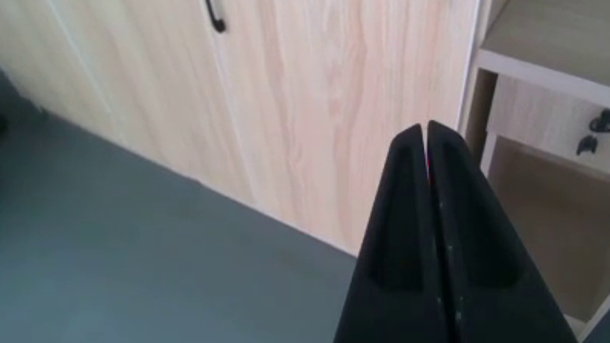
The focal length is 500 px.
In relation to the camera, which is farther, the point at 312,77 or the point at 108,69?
the point at 108,69

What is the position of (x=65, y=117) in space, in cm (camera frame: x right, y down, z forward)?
(-59.6, -13.6, 137.5)

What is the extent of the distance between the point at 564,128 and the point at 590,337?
610 mm

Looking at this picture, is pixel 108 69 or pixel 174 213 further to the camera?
pixel 174 213

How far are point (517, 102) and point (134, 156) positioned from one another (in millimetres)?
1061

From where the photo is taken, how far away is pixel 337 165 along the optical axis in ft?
2.847

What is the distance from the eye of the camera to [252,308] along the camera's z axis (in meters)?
1.095

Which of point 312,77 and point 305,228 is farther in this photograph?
point 305,228

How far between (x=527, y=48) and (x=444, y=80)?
107 mm

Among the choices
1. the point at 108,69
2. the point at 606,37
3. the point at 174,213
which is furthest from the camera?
the point at 174,213

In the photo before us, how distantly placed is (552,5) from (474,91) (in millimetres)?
154

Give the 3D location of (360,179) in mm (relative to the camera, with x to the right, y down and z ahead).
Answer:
(98, 15, 862)

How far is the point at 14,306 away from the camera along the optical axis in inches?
46.53

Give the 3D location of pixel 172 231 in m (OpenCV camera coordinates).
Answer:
(-0.299, 0.141, 1.239)

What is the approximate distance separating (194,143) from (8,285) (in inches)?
21.10

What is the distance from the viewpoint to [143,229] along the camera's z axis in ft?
4.114

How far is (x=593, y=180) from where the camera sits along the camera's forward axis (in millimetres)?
1049

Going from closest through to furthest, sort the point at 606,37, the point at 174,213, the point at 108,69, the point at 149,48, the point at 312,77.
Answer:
1. the point at 606,37
2. the point at 312,77
3. the point at 149,48
4. the point at 108,69
5. the point at 174,213

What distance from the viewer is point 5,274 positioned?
1.235 meters

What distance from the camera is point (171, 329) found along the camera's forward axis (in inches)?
43.06

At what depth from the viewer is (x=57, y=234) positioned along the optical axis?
4.198 feet

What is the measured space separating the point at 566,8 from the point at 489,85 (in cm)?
13.6

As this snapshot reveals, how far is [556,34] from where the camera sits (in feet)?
1.874
